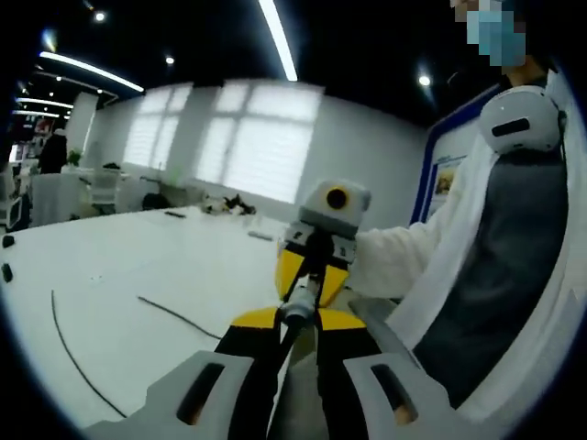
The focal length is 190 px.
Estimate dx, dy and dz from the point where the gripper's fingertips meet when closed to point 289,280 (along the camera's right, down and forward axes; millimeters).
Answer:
(-9, -13, 28)

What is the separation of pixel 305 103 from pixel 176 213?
85.71 inches

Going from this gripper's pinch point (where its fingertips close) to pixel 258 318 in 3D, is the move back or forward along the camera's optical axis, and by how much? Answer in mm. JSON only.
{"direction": "back", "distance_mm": 25}

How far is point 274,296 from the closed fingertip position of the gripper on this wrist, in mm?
591

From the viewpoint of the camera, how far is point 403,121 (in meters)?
2.210

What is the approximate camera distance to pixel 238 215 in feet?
5.987

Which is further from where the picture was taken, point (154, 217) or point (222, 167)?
point (222, 167)

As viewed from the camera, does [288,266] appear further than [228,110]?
No

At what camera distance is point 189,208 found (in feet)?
5.173

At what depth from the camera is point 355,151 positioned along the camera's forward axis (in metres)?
2.365

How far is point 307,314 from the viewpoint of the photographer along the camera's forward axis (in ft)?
0.348

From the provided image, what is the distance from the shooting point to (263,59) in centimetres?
212.5

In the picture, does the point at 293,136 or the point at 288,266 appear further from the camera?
the point at 293,136

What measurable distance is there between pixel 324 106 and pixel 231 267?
243.5 cm

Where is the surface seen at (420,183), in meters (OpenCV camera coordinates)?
(1.620, -0.488, 2.123)

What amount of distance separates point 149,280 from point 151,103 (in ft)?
13.297

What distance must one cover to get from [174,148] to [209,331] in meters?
3.191

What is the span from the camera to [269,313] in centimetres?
9.8

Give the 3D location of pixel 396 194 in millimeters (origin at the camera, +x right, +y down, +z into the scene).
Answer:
(1362, -359, 2365)

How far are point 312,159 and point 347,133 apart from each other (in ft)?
1.991

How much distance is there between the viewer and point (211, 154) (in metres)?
2.563

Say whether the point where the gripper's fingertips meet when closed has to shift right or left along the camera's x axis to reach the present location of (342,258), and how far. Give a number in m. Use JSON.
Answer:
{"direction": "right", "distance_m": 0.044}

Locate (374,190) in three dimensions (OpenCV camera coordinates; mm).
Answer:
(1040, -412, 2402)

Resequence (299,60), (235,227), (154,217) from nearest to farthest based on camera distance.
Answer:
1. (154,217)
2. (235,227)
3. (299,60)

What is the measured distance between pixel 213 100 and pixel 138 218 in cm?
246.8

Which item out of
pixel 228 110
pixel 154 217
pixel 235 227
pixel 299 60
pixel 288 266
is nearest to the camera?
pixel 288 266

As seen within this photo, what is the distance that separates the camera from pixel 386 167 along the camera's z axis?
2338 millimetres
